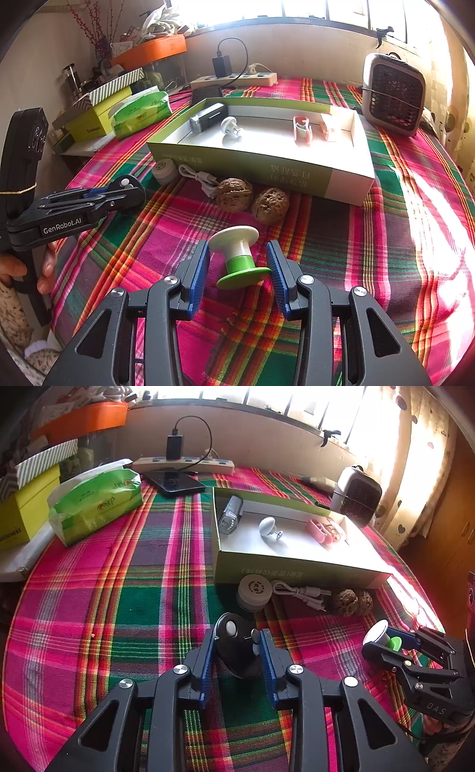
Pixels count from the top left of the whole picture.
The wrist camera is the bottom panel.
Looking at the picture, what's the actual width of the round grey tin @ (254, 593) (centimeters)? The estimated width of the round grey tin @ (254, 593) is 2.6 cm.
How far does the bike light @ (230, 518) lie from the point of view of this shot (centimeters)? The bike light @ (230, 518) has a depth from the camera of 19.2 cm.
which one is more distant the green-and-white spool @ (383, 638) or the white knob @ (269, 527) Measured from the camera, the farther of the green-and-white spool @ (383, 638) and the white knob @ (269, 527) is the white knob.
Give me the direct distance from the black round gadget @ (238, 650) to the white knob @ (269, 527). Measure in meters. The white knob @ (269, 527) lies at a distance from the black round gadget @ (238, 650) of about 0.155 m.
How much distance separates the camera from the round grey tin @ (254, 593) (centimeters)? Along the camera's viewing axis, the round grey tin @ (254, 593) is 14.1 cm out.
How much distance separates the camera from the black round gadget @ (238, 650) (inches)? The camera is separated from the black round gadget @ (238, 650) by 4.1 in.
